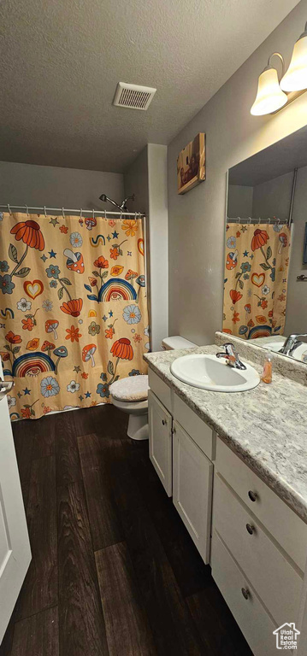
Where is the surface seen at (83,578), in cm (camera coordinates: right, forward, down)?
(-30, 112, 107)

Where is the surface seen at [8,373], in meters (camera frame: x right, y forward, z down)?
(-1.23, 2.21, 0.39)

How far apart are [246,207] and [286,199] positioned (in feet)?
0.82

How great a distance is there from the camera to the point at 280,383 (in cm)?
114

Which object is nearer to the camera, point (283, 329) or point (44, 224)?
point (283, 329)

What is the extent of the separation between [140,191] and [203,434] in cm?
220

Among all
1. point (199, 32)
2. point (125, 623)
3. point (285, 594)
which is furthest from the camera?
point (199, 32)

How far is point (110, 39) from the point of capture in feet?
3.87

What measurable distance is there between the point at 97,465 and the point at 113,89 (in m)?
2.30

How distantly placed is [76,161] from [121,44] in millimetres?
1426

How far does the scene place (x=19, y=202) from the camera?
258 cm

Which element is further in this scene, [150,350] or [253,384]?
[150,350]

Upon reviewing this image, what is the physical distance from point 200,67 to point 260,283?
1.14m

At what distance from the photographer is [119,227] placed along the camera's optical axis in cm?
231

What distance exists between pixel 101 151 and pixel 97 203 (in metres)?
0.60

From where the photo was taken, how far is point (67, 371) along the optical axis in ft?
7.80

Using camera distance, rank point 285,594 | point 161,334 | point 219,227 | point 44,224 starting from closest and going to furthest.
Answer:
point 285,594
point 219,227
point 44,224
point 161,334

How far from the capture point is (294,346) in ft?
3.86

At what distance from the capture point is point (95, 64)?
4.31 ft

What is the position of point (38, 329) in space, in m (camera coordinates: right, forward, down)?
(-0.98, 2.23, 0.01)

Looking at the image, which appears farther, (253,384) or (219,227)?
(219,227)

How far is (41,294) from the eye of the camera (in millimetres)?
2189

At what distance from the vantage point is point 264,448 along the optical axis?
71 centimetres
